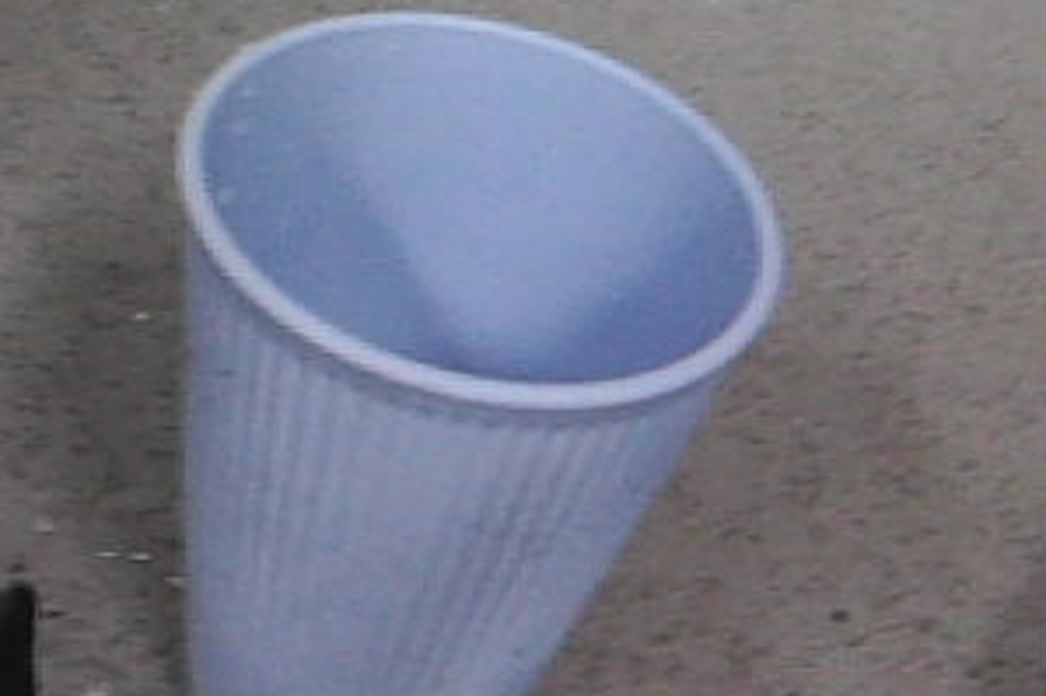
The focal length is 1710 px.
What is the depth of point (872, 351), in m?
0.400
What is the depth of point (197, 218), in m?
0.211
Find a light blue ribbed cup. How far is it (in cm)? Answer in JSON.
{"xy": [456, 393], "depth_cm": 19.8}
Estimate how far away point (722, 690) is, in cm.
31.0
